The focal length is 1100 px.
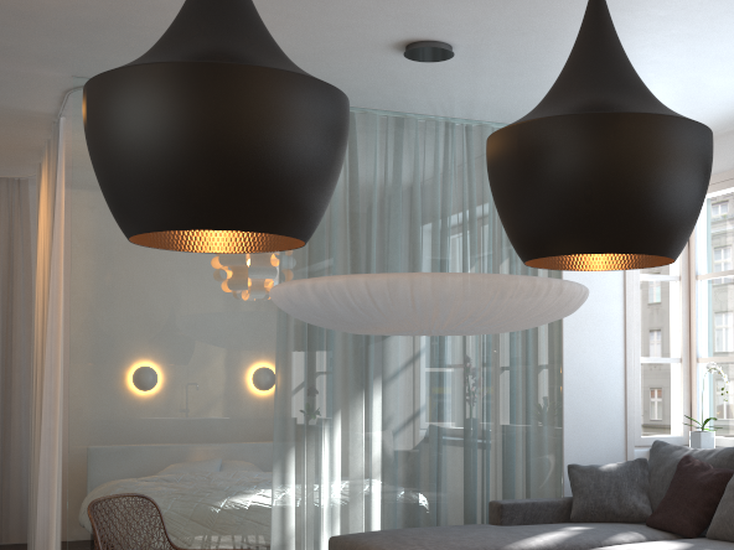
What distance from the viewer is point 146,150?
1588 millimetres

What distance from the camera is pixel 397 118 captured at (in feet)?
21.0

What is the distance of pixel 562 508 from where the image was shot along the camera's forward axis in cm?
610

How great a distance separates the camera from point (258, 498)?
5.89 metres

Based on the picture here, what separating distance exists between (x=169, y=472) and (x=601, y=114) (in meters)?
4.38

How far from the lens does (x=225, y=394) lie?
5.89 metres

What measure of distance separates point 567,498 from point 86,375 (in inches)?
108

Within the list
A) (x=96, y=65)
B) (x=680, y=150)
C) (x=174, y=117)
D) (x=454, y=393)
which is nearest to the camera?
(x=174, y=117)

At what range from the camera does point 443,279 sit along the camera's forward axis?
4.36 metres

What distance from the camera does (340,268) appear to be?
618 cm

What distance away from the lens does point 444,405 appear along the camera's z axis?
20.7 ft

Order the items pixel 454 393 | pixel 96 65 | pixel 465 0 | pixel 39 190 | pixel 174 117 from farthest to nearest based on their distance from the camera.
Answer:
pixel 39 190 → pixel 454 393 → pixel 96 65 → pixel 465 0 → pixel 174 117

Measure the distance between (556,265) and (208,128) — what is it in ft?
2.70

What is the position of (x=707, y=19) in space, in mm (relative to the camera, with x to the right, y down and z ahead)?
(1478, -1111, 4751)

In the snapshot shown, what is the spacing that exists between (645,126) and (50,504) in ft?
17.3

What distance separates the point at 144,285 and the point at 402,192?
61.5 inches

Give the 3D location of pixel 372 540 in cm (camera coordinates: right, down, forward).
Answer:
(3, 133, 544)

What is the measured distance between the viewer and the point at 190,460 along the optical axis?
5787mm

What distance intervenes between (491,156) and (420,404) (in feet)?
14.4

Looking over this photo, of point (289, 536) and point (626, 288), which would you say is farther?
point (626, 288)

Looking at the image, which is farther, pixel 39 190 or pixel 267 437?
pixel 39 190

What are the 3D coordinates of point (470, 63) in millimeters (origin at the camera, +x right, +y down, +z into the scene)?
(513, -1039, 5456)

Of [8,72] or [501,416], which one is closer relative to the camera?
[8,72]
